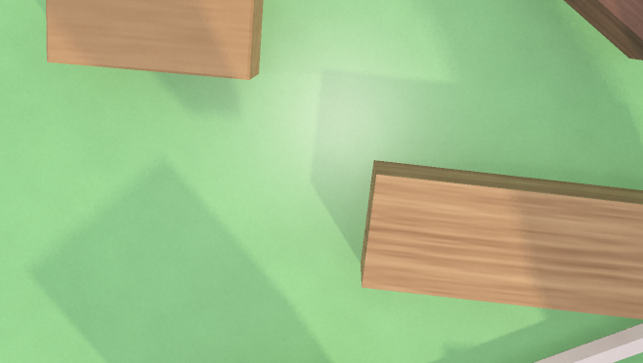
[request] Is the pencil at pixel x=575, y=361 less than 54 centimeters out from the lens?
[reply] yep
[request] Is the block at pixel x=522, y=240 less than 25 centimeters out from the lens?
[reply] yep
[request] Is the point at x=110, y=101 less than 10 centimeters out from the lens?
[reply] nope
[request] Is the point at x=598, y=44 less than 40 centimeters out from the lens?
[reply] yep
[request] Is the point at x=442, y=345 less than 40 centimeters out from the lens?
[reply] yep
